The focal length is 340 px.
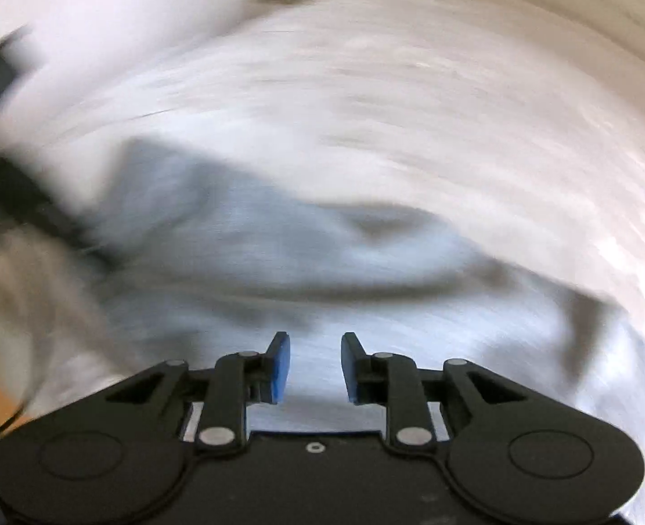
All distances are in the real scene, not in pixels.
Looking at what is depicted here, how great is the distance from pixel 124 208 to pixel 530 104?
2.026ft

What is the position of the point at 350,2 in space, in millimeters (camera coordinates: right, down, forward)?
(87, -772, 777)

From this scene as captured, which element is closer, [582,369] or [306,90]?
[582,369]

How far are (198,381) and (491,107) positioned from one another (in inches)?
20.52

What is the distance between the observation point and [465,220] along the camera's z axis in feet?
0.955

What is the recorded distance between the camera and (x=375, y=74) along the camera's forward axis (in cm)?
47.1

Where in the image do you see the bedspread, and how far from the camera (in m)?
(399,120), 0.384 m

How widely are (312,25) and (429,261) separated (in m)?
0.667

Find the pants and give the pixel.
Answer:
(263,242)

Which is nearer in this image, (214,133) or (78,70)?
(214,133)

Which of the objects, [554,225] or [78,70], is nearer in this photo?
[554,225]

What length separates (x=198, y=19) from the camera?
118.1 centimetres

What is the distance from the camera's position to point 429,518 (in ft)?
0.121

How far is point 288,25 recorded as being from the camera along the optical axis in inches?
24.88

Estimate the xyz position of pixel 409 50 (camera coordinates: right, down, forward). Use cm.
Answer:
(17.5, -41.9, 55.4)

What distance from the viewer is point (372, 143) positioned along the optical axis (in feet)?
1.161

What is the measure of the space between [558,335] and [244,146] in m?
0.360

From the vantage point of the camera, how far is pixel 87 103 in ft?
1.418

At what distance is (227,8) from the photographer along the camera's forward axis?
128.1cm
